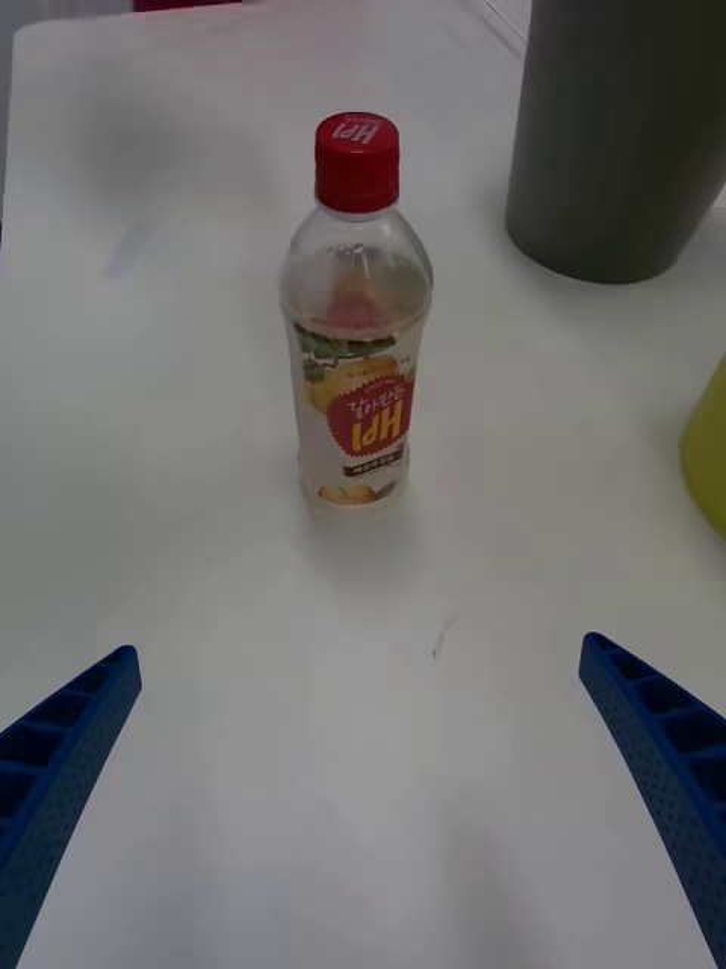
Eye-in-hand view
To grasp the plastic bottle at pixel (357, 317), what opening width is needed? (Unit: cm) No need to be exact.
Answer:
About 6 cm across.
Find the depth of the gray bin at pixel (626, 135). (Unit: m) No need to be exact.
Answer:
0.39 m from the camera.
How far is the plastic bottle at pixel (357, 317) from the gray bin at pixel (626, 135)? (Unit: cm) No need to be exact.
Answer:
My estimate is 29 cm.
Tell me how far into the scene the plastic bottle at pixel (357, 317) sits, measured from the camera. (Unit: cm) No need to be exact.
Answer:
Roughly 24 cm.
